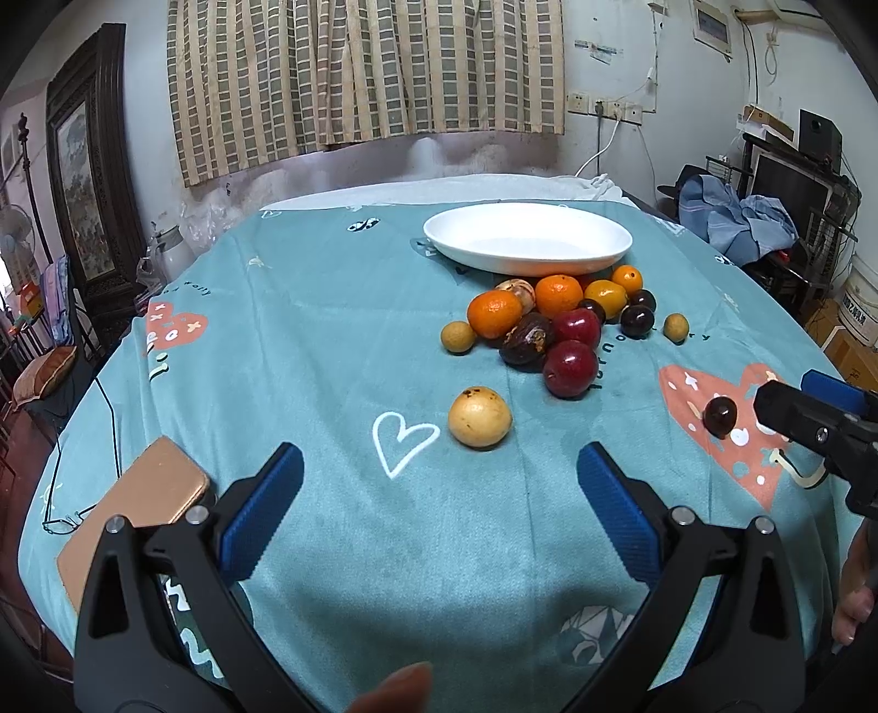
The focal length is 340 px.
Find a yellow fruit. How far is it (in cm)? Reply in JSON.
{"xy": [480, 417], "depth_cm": 18.5}
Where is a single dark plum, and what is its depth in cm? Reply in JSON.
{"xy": [720, 416], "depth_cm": 17.2}
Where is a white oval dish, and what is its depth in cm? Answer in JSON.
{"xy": [527, 239], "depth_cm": 43.2}
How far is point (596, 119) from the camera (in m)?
0.979
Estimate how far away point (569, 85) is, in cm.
90.7
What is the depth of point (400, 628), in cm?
11.6
